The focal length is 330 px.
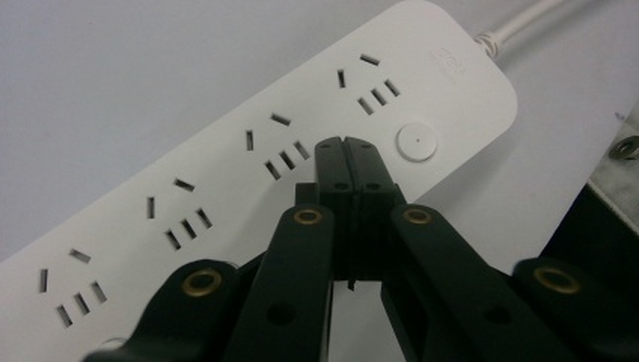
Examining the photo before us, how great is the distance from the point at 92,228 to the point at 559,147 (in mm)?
198

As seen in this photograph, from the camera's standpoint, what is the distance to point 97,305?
0.351 feet

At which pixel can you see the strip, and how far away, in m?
(454, 83), 0.124 m

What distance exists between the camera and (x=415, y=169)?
0.385 ft

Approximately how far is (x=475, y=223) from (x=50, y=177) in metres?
0.19

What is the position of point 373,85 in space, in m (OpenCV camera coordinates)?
(0.021, -0.036, 0.124)

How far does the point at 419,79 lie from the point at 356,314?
0.10 metres

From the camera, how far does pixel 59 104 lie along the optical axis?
155 mm

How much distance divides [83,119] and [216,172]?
3.41 inches

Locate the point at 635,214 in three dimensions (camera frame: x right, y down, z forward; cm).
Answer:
(16.4, 1.8, 16.8)

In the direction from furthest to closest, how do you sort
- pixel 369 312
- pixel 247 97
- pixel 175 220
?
1. pixel 247 97
2. pixel 369 312
3. pixel 175 220

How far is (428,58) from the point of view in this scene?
12.6cm

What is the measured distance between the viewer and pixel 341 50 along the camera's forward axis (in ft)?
0.42

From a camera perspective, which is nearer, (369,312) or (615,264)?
(369,312)

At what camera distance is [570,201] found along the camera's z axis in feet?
0.48

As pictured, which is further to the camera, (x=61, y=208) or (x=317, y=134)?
(x=61, y=208)

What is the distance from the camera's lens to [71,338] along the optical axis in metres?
0.10

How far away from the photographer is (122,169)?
14.8 centimetres

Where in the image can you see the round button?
[418, 144]
